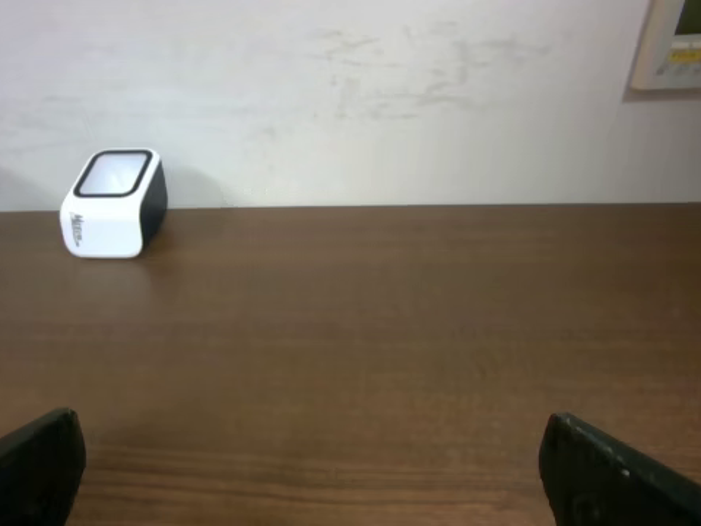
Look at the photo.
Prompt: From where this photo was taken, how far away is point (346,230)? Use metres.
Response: 0.571

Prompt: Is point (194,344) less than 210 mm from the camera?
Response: no

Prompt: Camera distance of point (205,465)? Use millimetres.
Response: 280

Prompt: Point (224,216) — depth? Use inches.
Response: 23.8

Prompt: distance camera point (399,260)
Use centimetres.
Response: 50.5

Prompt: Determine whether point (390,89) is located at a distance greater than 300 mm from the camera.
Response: yes

